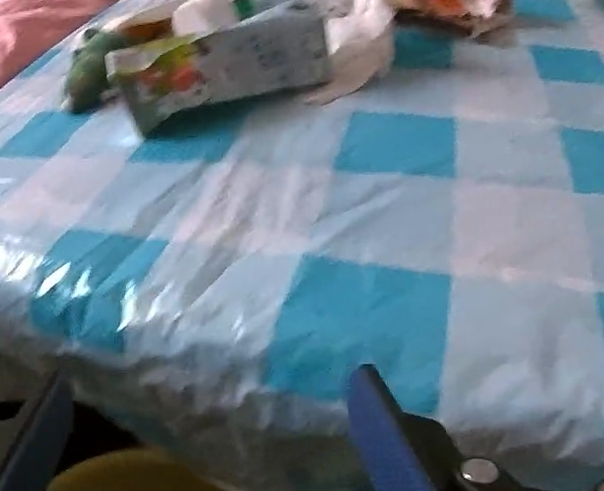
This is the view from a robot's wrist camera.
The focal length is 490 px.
**Depth estimate for the surface at (491,84), please. (Unit: cm)**
26.6 cm

**Depth estimate for the surface at (142,338), please. (Unit: cm)**
17.1 cm

**Depth estimate for the surface at (417,180), please. (Unit: cm)**
21.0 cm

**Depth estimate for the surface at (187,81), please. (Unit: cm)**
24.7 cm

**Depth estimate for the surface at (348,270), please. (Unit: cm)**
17.8 cm

**Depth estimate for the surface at (597,212), please. (Unit: cm)**
18.2 cm

